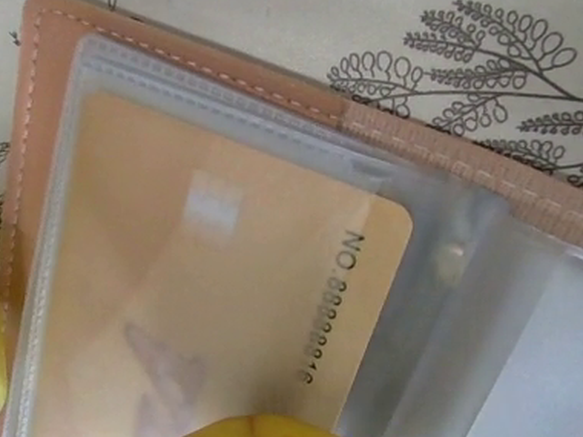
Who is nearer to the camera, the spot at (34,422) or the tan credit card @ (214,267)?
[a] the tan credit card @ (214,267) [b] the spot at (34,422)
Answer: [a]
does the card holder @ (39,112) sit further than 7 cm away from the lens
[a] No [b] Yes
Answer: [b]
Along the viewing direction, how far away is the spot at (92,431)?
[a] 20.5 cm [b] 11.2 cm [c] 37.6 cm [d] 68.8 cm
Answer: [b]
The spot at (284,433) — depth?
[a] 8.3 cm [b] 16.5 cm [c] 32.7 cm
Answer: [a]
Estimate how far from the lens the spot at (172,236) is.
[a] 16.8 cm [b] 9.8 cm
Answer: [b]
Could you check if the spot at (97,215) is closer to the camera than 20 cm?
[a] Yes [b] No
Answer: [a]
